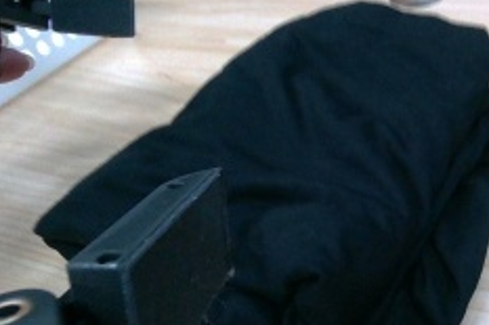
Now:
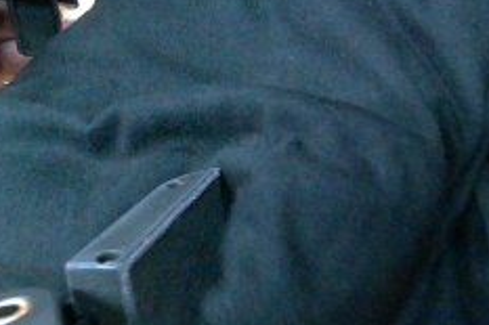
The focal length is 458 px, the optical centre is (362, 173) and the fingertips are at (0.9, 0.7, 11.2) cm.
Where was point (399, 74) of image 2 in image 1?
[392, 183]
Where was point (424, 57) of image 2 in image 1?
[403, 177]
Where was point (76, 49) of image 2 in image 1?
[183, 137]
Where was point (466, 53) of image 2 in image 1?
[425, 180]
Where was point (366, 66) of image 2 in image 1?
[376, 176]
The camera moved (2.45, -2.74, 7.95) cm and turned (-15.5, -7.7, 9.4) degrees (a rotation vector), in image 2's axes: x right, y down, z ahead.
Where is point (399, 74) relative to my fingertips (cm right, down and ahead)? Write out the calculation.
Match in image 1: (392, 183)
Lens distortion: small
With the camera's turn undone = (392, 183) rotated by (15.5, 7.7, -9.4) degrees = (448, 45)
Shift in x = 448 - 399 = 49 px
Pixels from centre = 448 - 362 = 86 px
Depth = (focal length * move right - pixels from centre * move ahead) / shift = (458 * 2.45 - 86 * 7.95) / 49 = (1122.1 - 683.7) / 49 = 438.4 / 49 = 8.9 cm
Right of the camera = (x - centre x) * depth / focal length = (399 - 362) * 8.9 / 458 = 0.7 cm
Down from the camera = (y - centre y) * depth / focal length = (74 - 173) * 8.9 / 458 = -1.9 cm
Offset = (right, down, depth) - fingertips = (0.7, -1.9, 8.9) - (0.9, 0.7, 11.2) = (-0.2, -2.6, -2.3) cm
Would the fingertips close on that exact spot? no
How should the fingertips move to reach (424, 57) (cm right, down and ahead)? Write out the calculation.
Match in image 1: (403, 177)
Lens distortion: small
With the camera's turn undone = (403, 177) rotated by (15.5, 7.7, -9.4) degrees = (459, 37)
Shift in x = 459 - 424 = 35 px
Pixels from centre = 459 - 362 = 97 px
Depth = (focal length * move right - pixels from centre * move ahead) / shift = (458 * 2.45 - 97 * 7.95) / 35 = (1122.1 - 771.15) / 35 = 350.95 / 35 = 10.0 cm
Right of the camera = (x - centre x) * depth / focal length = (424 - 362) * 10.0 / 458 = 1.4 cm
Down from the camera = (y - centre y) * depth / focal length = (57 - 173) * 10.0 / 458 = -2.5 cm
Offset = (right, down, depth) - fingertips = (1.4, -2.5, 10.0) - (0.9, 0.7, 11.2) = (0.5, -3.2, -1.2) cm
Would the fingertips close on that exact spot? no
